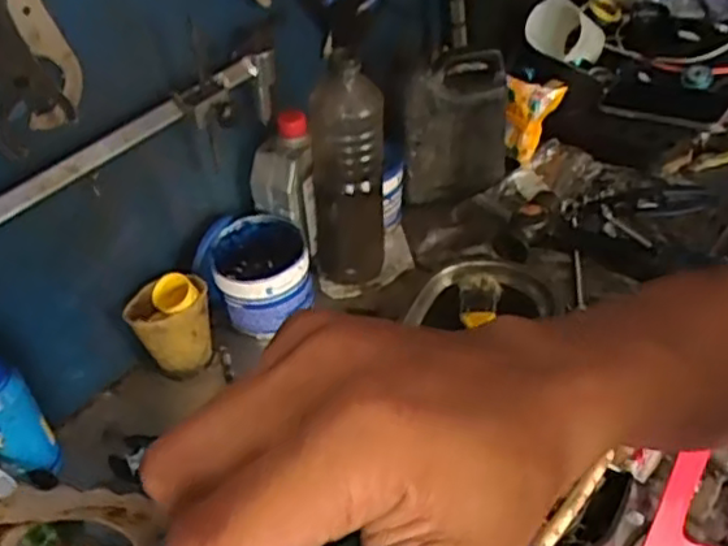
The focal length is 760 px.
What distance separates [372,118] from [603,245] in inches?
11.99

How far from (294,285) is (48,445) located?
277 millimetres

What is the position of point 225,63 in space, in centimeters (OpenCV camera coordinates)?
(-13.1, -19.9, 71.8)

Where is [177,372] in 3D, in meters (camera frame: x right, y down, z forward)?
(-0.193, 0.103, 0.783)

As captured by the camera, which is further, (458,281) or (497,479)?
(458,281)

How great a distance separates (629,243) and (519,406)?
67.4 cm

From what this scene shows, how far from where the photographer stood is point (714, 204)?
92.3 centimetres

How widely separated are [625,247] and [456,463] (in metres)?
0.71

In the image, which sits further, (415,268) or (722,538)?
(722,538)

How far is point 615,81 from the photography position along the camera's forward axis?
1.06m

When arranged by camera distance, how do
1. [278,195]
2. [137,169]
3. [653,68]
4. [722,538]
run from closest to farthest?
[137,169] → [278,195] → [653,68] → [722,538]

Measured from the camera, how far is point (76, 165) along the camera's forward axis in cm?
62.1

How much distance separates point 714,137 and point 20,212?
2.756 feet

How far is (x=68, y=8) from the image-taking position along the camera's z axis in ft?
2.00

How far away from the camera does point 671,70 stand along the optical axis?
3.439 ft

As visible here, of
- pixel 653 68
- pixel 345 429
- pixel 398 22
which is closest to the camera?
pixel 345 429

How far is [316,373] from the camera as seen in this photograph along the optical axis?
188mm

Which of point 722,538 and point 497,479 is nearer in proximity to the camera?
point 497,479

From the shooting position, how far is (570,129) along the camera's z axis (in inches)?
39.40

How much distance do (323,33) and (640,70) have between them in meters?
0.48

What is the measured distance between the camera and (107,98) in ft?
2.16

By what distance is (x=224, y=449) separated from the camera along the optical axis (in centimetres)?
18.5

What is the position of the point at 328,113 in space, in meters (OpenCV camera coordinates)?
(-0.036, -0.160, 0.765)
